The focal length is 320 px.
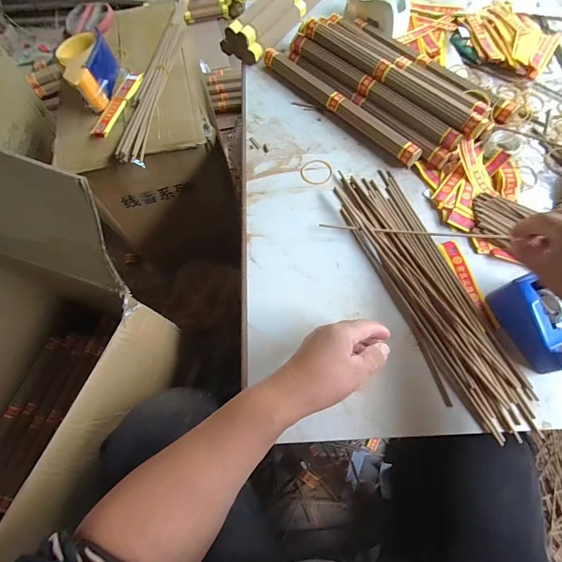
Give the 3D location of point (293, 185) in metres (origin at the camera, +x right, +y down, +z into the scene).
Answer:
(0.018, -0.137, 0.457)

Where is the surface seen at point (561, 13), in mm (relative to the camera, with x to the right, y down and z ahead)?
(519, -496, 592)

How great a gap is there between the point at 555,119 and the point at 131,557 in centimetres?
73.5

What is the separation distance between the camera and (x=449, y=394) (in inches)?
13.39

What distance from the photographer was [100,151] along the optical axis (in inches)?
21.68

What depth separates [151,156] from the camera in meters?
0.544

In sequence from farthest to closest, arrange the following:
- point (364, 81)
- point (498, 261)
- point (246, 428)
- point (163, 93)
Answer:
point (163, 93), point (364, 81), point (498, 261), point (246, 428)

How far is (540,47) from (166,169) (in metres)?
0.677

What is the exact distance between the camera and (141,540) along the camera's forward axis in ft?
0.737

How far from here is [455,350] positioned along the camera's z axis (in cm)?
35.5

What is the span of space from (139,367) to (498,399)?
42.8 centimetres

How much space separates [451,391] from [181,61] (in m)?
0.712

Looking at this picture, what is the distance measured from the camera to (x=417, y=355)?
1.184 ft

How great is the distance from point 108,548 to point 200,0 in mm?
1655

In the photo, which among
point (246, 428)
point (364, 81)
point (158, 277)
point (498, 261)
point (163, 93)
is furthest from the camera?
point (158, 277)

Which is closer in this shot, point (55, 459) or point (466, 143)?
point (55, 459)

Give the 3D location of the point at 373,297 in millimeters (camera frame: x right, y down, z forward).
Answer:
(112, 20, 388)

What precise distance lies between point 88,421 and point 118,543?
192 mm

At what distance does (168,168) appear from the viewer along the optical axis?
583mm

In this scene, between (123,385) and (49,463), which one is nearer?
(49,463)

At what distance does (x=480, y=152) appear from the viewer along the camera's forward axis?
465 millimetres

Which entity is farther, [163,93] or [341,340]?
[163,93]

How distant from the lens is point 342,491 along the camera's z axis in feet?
2.216
